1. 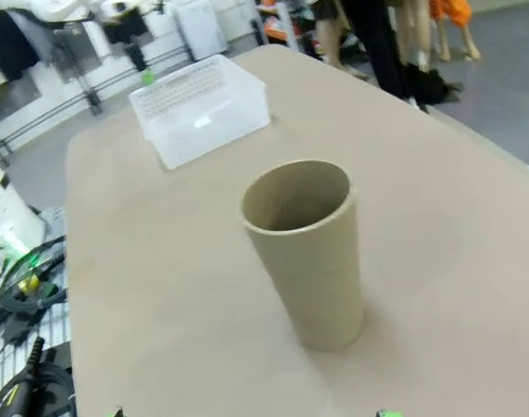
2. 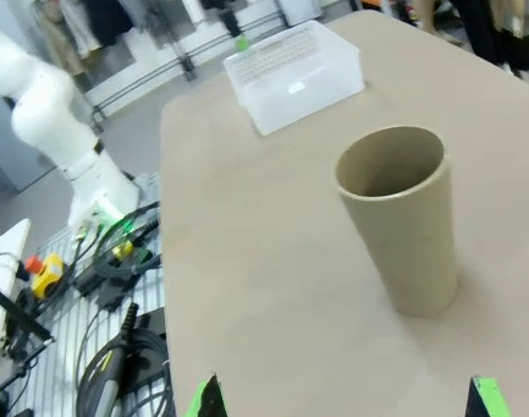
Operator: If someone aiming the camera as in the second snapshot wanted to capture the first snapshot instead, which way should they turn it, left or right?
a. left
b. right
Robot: b. right
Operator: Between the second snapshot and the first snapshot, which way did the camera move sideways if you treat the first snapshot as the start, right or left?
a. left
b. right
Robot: a. left
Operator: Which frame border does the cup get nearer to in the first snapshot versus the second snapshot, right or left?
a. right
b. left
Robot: b. left
